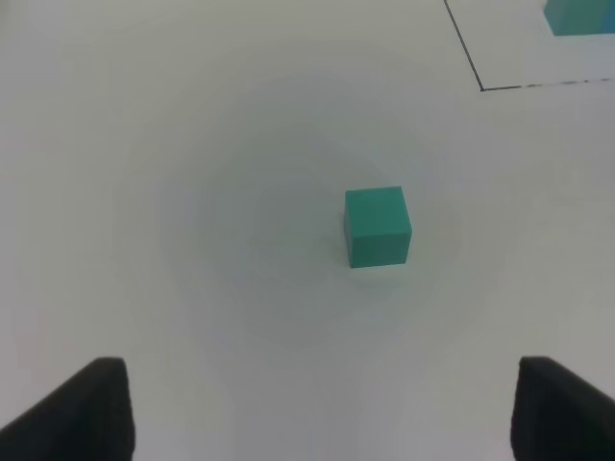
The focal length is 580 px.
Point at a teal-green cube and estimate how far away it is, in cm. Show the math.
Position in the image: (377, 226)
Edges: (374, 188), (381, 265)
Apparent size = √((381 - 374)² + (265 - 188)²) = 77 px
Actual size ≈ 5.6 cm
Distance from the camera = focal length × actual size / apparent size = 580 × 5.6 / 77 = 42.2 cm
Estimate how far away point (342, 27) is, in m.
0.586
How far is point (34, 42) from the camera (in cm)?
58.1
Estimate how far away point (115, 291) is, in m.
0.416
